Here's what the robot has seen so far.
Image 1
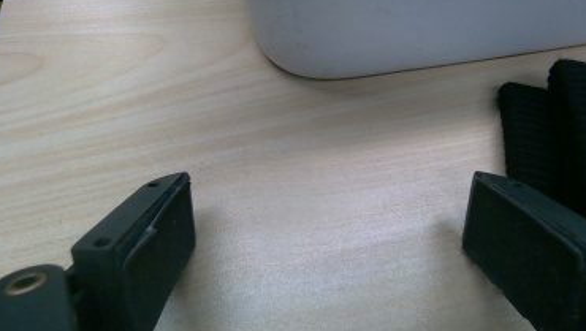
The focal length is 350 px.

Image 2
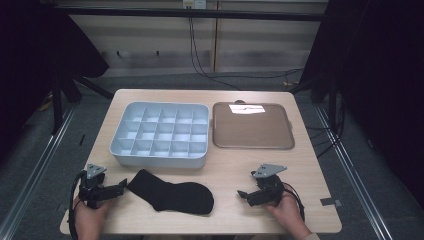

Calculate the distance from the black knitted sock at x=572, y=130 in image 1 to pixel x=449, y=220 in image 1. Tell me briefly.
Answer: Close to 5.2 cm.
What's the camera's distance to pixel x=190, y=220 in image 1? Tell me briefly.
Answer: 8.7 cm, roughly.
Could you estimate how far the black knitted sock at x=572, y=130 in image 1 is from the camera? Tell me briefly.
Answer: About 11.1 cm.
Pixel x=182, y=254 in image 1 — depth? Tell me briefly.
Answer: Around 8.0 cm.
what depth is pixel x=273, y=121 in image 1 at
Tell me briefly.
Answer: Looks like 12.3 cm.
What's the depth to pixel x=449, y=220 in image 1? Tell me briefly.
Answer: The camera is 10.5 cm from pixel x=449, y=220 in image 1.
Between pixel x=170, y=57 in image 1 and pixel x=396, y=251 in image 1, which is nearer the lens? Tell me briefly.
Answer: I'd say pixel x=396, y=251 in image 1.
